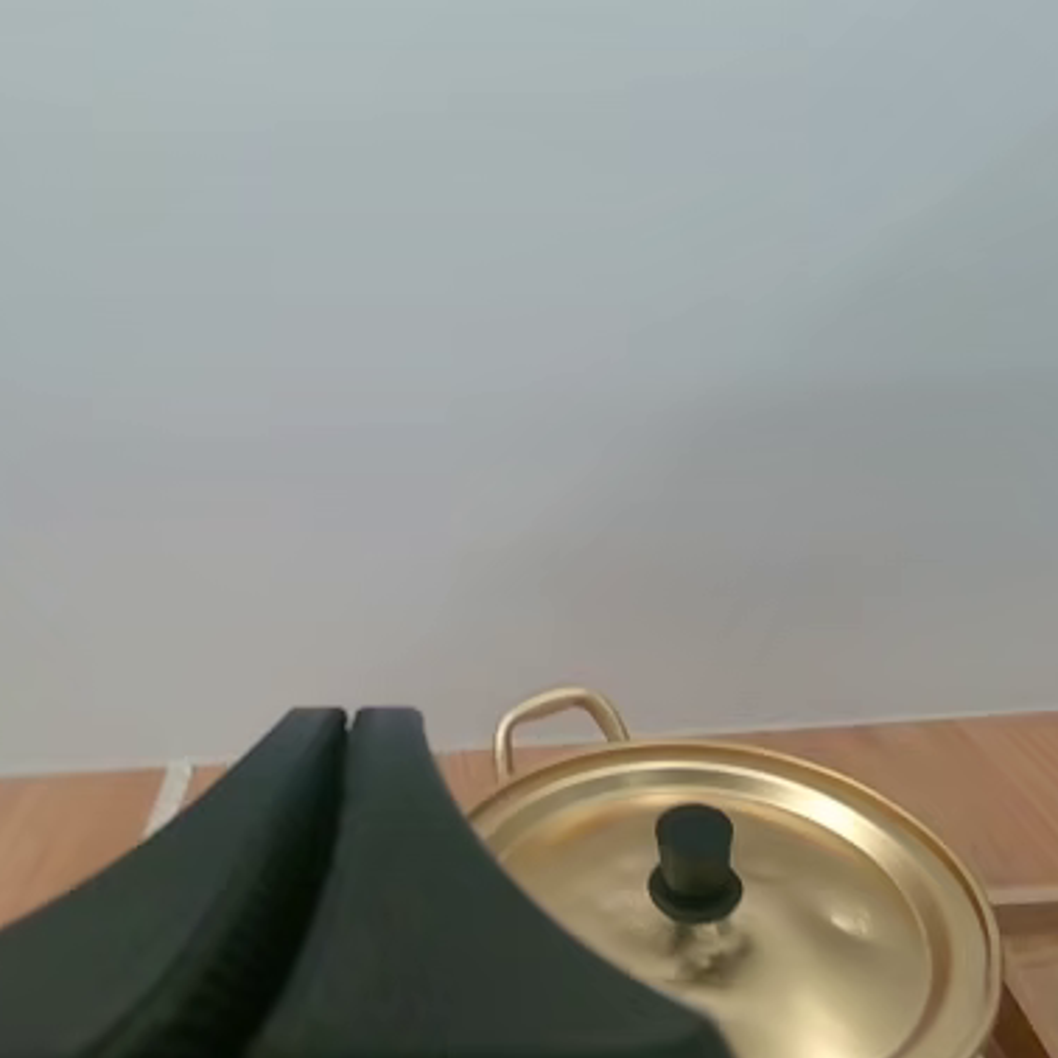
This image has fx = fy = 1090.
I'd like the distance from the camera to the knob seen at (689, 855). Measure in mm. 312 millimeters
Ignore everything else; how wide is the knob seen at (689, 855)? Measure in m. 0.021 meters
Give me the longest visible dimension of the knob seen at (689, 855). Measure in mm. 34 millimeters
